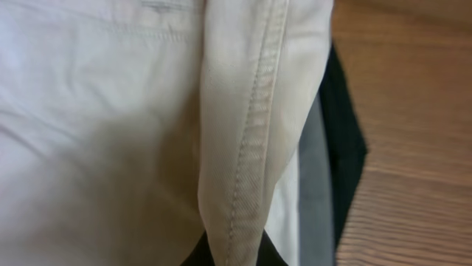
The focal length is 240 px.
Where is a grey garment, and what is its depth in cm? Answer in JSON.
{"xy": [315, 204], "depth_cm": 14.5}
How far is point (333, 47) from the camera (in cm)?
21.6
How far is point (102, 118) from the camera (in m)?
0.191
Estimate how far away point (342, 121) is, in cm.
17.4
